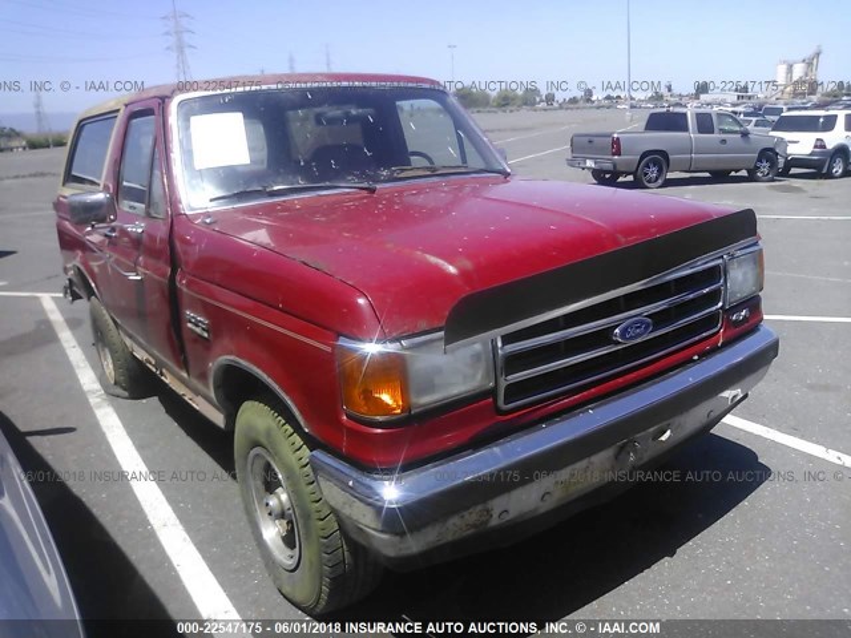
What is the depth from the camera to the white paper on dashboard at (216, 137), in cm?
341.4
